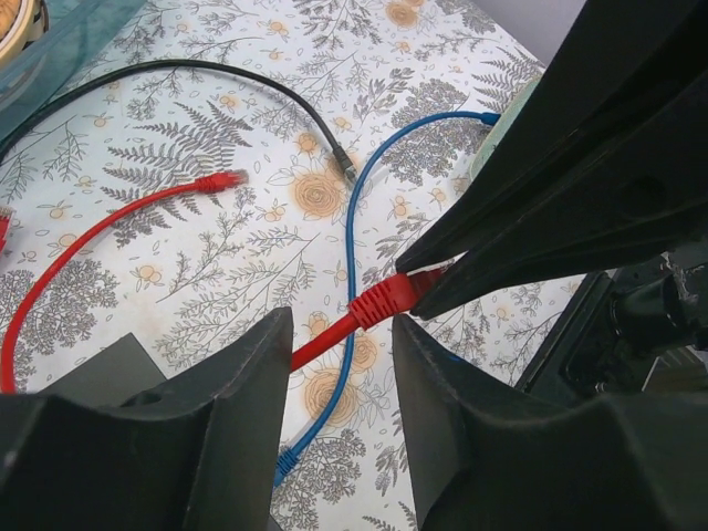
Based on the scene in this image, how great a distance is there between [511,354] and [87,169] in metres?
0.38

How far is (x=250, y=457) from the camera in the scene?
82 mm

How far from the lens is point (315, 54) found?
447mm

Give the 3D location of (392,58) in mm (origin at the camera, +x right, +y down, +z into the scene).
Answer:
(51, -233, 475)

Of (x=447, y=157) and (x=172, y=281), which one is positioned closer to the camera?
(x=172, y=281)

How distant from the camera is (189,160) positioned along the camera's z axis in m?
0.36

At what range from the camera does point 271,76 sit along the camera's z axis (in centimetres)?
42.0

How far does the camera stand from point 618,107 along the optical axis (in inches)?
3.56

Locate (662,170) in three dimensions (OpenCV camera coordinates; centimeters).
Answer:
(6.1, -1.9, 8.3)

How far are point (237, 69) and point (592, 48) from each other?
37.3cm

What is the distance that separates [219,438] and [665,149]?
0.307 feet

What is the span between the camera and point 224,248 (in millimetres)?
342

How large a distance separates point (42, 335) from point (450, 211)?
287mm

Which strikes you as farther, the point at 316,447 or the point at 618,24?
the point at 316,447

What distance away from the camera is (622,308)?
39.9 cm

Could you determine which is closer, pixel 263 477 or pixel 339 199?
pixel 263 477

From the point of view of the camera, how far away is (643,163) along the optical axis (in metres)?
0.09
